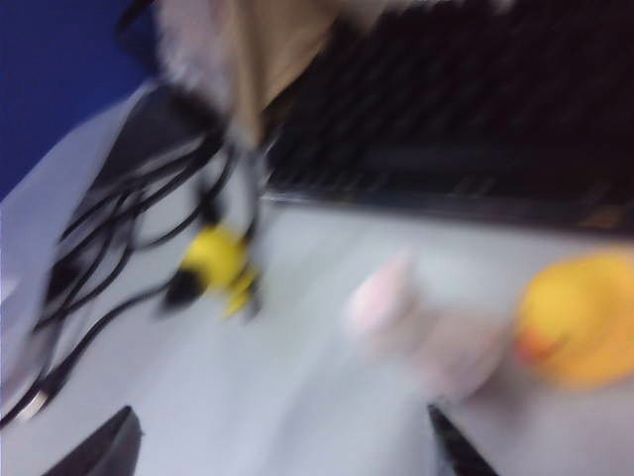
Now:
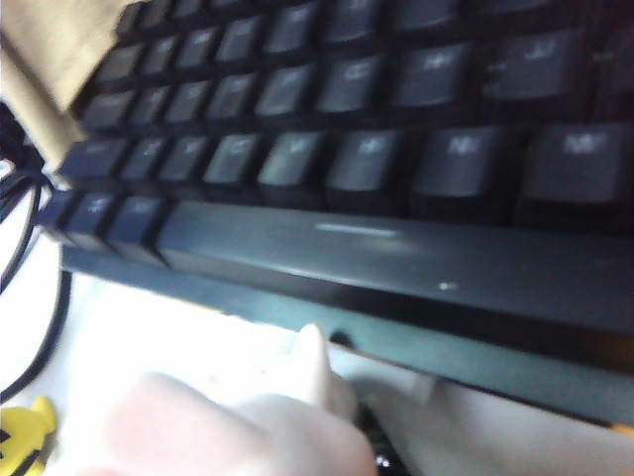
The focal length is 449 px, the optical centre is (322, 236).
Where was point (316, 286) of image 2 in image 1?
[449, 174]
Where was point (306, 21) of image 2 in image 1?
[440, 70]
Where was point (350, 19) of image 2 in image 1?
[463, 71]
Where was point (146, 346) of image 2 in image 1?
[318, 234]
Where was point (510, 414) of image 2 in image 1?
[529, 242]
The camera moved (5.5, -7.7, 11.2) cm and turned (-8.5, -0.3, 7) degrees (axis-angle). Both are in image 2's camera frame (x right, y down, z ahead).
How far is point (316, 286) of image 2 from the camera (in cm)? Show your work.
Match in image 1: (449, 174)
Lens distortion: small
Corrected for the turn = (449, 174) rotated by (8.5, 0.3, -7) degrees = (443, 88)
Shift in y = 88 - 286 = -198 px
Pixels from centre = 88 - 236 = -148 px
Depth = (focal length * move down - pixels from centre * move ahead) / shift = (449 * (-7.7) - (-148) * 11.2) / (-198) = (-3457.3 - (-1657.6)) / (-198) = -1799.7 / (-198) = 9.1 cm
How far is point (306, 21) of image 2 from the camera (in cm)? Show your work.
Match in image 1: (440, 70)
Lens distortion: small
Corrected for the turn = (440, 70) rotated by (8.5, 0.3, -7) degrees = (424, -26)
Shift in x = 424 - 306 = 118 px
Pixels from centre = 424 - 322 = 102 px
Depth = (focal length * move right - pixels from centre * move ahead) / shift = (449 * 5.5 - 102 * 11.2) / 118 = (2469.5 - 1142.4) / 118 = 1327.1 / 118 = 11.2 cm
